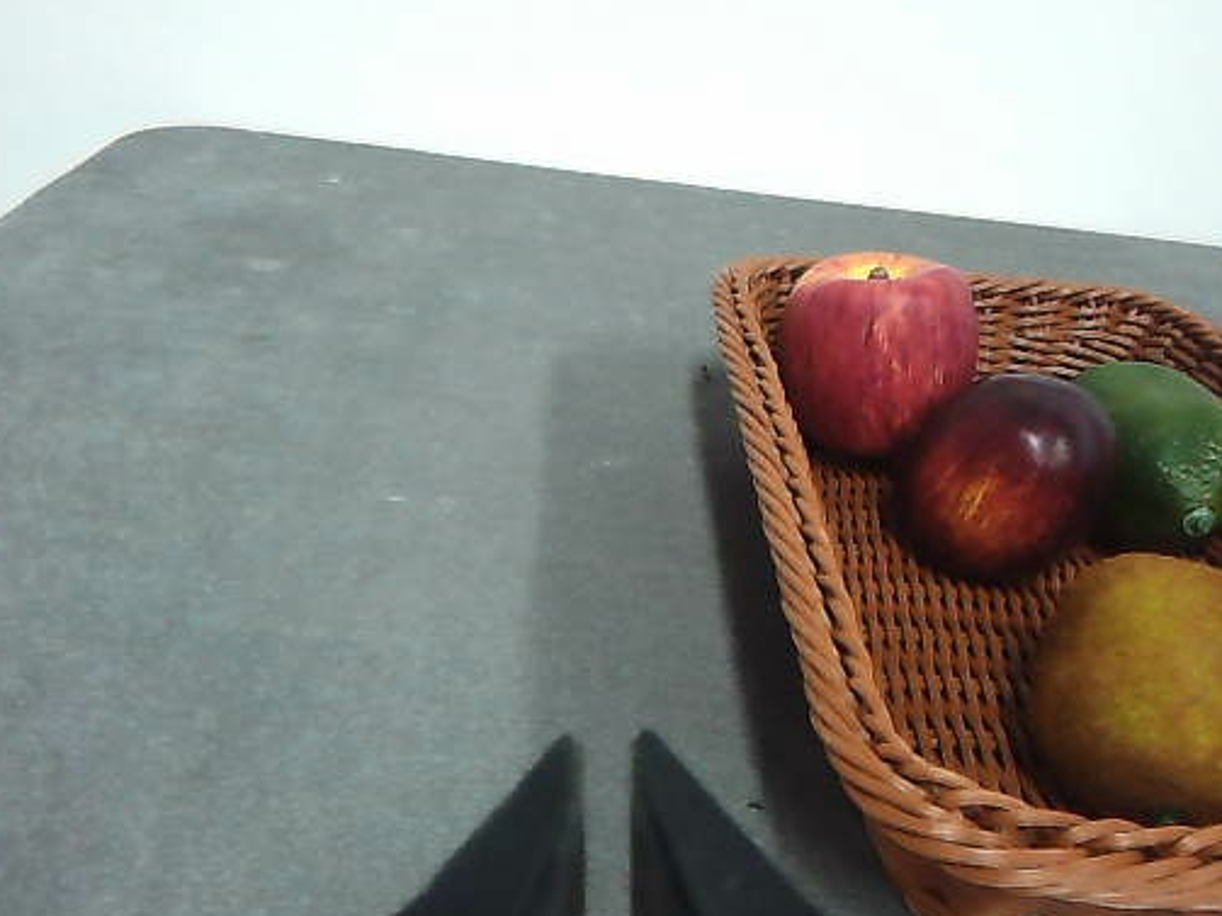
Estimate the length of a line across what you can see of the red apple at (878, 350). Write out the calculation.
Actual size ≈ 6.9 cm
Edges: (878, 253), (878, 453)
Size in pixels = 453 - 253 = 200 px
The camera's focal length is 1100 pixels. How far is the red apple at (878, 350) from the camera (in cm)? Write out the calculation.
Depth = focal length · actual size / size in pixels = 1100 · 6.9 / 200 = 38.0 cm
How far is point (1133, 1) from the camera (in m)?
0.642
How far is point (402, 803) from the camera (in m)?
0.258
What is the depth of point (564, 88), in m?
0.668
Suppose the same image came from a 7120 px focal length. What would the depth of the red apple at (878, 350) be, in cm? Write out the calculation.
Depth = focal length · actual size / size in pixels = 7120 · 6.9 / 200 = 245.6 cm
